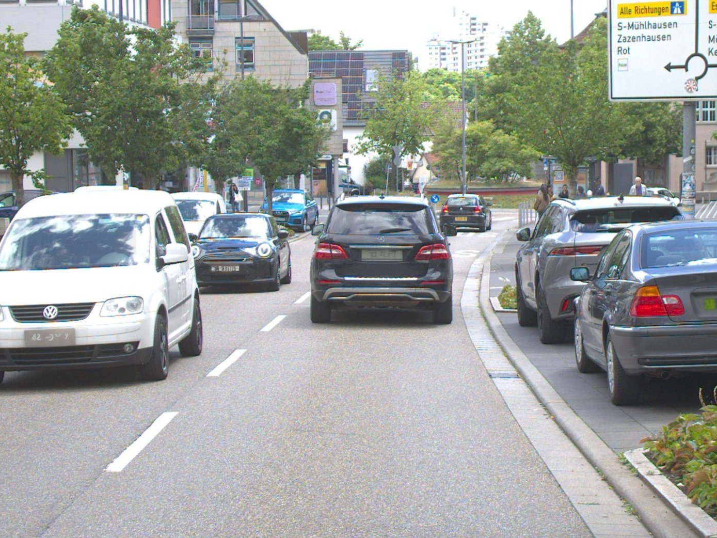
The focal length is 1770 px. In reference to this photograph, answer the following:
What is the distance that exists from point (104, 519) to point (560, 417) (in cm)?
537

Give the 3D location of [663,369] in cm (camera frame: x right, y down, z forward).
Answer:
(227, 75, 1317)

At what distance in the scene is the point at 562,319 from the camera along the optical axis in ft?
65.2

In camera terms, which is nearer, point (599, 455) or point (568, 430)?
point (599, 455)

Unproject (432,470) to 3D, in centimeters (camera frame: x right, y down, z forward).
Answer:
(45, 121, 1069)

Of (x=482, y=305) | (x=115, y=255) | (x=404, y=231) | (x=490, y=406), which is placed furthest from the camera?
(x=482, y=305)

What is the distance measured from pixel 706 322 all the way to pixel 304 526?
198 inches

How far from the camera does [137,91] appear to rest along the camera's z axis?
37270mm

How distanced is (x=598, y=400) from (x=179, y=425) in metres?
3.62

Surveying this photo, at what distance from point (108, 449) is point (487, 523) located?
11.7 ft

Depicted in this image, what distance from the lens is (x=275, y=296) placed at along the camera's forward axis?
30.0 meters

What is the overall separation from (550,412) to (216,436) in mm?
3083

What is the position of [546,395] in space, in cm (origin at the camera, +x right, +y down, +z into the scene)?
(164, 109, 1539)

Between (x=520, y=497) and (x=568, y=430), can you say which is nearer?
(x=520, y=497)

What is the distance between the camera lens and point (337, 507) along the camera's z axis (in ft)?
31.7

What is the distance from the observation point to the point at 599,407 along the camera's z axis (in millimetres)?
14070

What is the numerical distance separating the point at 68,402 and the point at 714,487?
701cm

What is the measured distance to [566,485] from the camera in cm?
1043

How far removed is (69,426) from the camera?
1303 cm

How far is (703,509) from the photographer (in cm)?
922

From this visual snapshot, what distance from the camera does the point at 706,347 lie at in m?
13.1

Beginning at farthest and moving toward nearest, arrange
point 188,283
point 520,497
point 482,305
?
point 482,305 → point 188,283 → point 520,497

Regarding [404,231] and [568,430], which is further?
[404,231]
